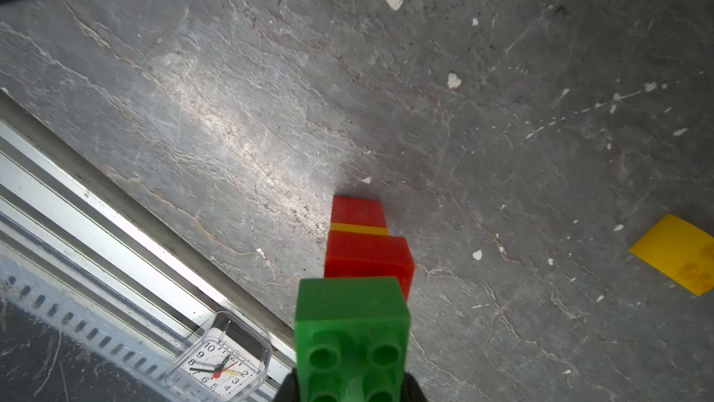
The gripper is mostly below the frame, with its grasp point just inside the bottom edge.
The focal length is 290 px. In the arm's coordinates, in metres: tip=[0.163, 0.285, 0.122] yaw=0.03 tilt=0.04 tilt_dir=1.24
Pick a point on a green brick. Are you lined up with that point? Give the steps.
Green brick: at (353, 317)
Going straight down, the gripper lands at: (354, 388)
Offset right in the picture ≈ 0.000 m
Offset up in the picture ≈ 0.033 m
Picture right, in the arm's axes = (cos(yaw), sin(yaw)) = (cos(0.03), sin(0.03)) = (1.000, 0.030)
Picture up, in the arm's axes = (-sin(yaw), cos(yaw)) = (-0.030, 1.000)
Move = offset right × picture right + offset up × picture up = 0.000 × (1.000, 0.030) + 0.033 × (-0.030, 1.000) = (-0.001, 0.033) m
Target = tip + move = (0.163, 0.285) + (-0.001, 0.033) = (0.162, 0.318) m
Length of the move = √((-0.001)² + 0.033²) = 0.033 m
Lined up (within 0.02 m)? 0.033 ≥ 0.02, so no
